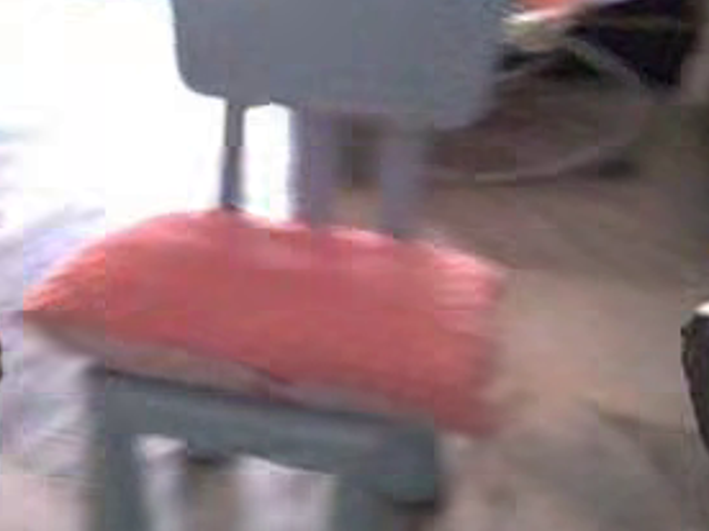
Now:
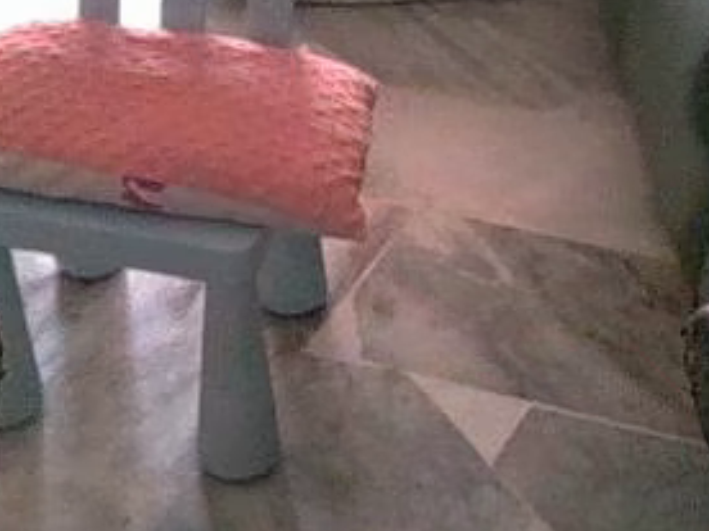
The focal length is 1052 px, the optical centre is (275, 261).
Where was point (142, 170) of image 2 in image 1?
[272, 360]
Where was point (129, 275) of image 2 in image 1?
[252, 461]
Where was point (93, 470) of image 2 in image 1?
out of view
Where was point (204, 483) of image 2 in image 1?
out of view
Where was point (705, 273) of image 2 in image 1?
out of view
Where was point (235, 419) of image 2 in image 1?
out of view
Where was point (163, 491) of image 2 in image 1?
out of view
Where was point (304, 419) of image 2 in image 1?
out of view
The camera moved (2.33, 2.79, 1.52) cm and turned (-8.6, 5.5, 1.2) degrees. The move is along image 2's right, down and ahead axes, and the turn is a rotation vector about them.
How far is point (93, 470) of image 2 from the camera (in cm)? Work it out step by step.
Match in image 1: out of view, so can't triangulate
Estimated depth ≈ 104.6 cm
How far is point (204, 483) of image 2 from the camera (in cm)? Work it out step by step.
Match in image 1: out of view, so can't triangulate
Estimated depth ≈ 103.9 cm
